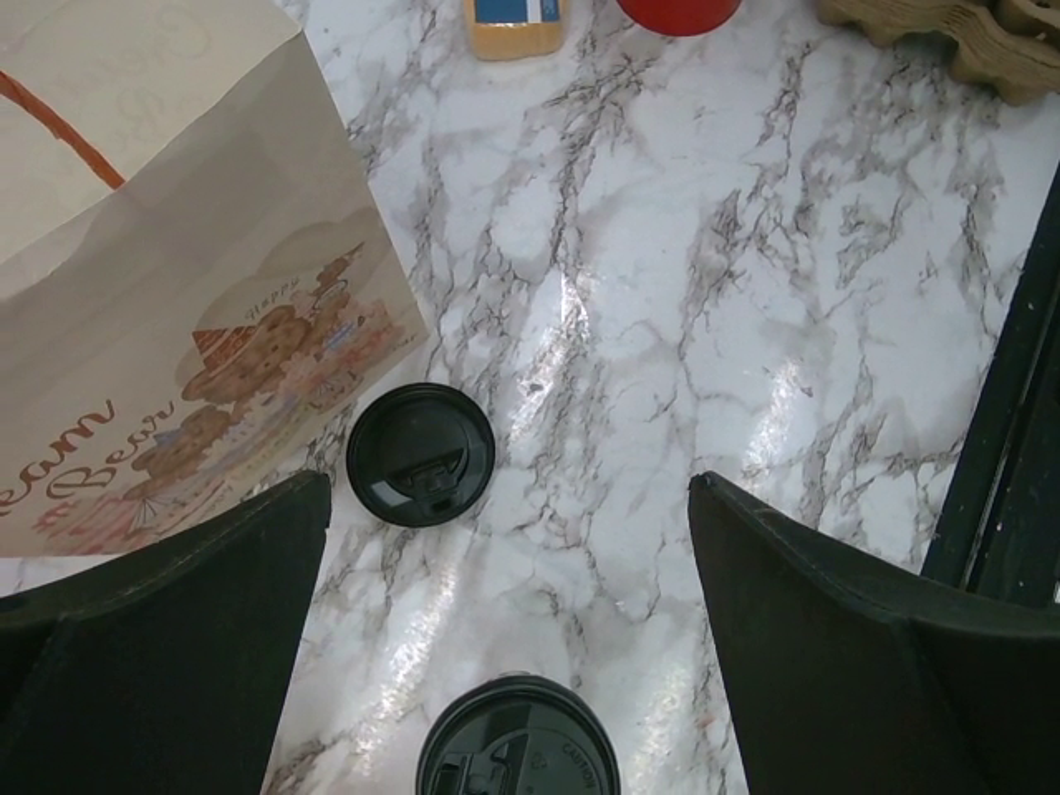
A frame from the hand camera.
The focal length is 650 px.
Q1. How wide must the gripper open to fit around the lid @ column 421, row 451?
A. 17 centimeters B. 9 centimeters
A1. B

Q2. How far does the bag @ column 204, row 289 sit from the lid @ column 421, row 451?
A. 2 centimeters B. 5 centimeters C. 21 centimeters D. 10 centimeters
A2. C

Q3. Which of these two is further from the camera: the lid @ column 421, row 451, the bag @ column 204, row 289?
A. the bag B. the lid
A3. B

